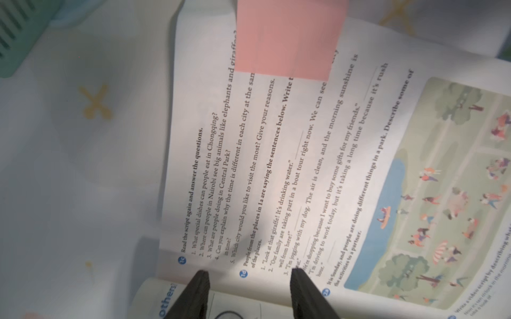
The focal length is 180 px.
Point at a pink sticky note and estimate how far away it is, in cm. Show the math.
Pixel: (288, 32)
Edge pixels: (236, 36), (337, 40)
Size in pixels = √((337 - 236)² + (40 - 36)²) = 101 px
Actual size ≈ 5.6 cm
Depth = focal length × actual size / size in pixels = 180 × 5.6 / 101 = 10.0 cm
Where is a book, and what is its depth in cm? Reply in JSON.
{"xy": [348, 177], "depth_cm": 11.5}
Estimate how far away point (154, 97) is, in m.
0.11
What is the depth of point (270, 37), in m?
0.10
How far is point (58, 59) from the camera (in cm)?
10.5
